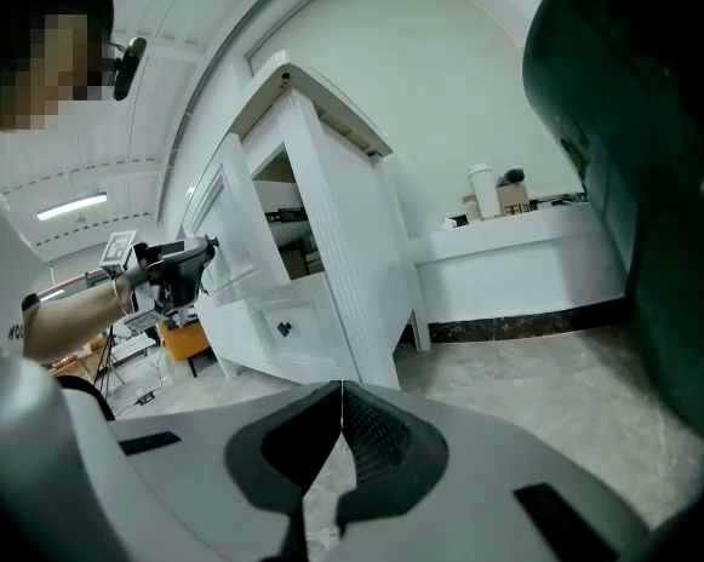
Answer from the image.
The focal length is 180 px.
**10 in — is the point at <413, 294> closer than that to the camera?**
No.

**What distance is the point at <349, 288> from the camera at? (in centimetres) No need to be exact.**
27 cm.

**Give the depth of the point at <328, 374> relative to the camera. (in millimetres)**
354 mm.

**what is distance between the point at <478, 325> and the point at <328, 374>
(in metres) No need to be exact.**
0.56 m.

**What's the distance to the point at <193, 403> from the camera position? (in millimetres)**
622 mm.

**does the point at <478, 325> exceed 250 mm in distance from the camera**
Yes.

